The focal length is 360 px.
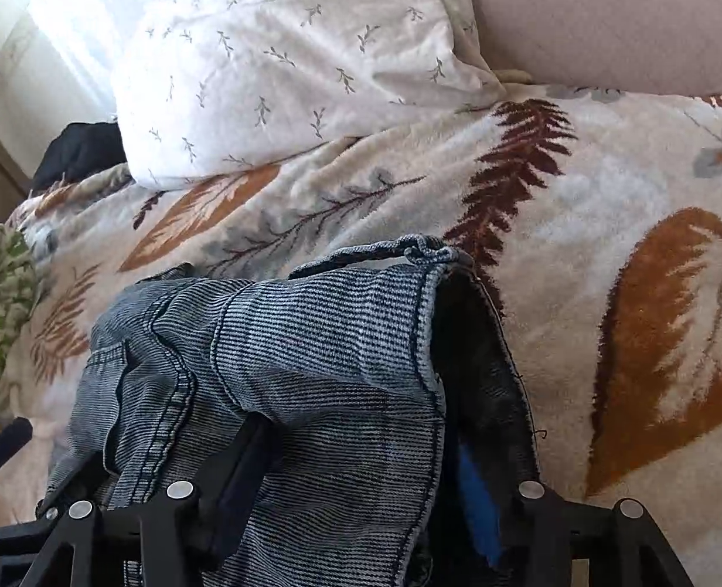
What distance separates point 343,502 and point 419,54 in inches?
9.92

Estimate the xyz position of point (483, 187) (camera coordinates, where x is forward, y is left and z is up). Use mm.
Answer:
(180, -65, 57)

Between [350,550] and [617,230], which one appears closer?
[350,550]

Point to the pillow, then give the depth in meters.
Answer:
(270, 54), 0.224 meters

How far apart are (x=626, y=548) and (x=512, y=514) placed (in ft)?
0.094

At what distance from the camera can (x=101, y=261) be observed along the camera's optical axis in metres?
0.310

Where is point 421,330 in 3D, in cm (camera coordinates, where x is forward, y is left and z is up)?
(7.7, -1.3, -0.8)

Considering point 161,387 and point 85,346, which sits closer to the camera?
point 161,387

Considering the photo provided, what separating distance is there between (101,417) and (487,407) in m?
0.163

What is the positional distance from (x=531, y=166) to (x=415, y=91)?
10.2cm

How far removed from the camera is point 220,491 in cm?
6.9

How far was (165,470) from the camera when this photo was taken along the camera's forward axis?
0.100 metres

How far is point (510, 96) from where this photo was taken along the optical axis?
0.247 metres

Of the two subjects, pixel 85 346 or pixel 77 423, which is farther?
pixel 85 346

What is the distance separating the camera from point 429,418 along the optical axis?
0.289 feet

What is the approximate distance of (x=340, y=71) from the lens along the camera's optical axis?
22.8 centimetres

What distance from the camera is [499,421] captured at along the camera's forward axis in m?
0.093

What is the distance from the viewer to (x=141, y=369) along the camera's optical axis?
0.128 metres
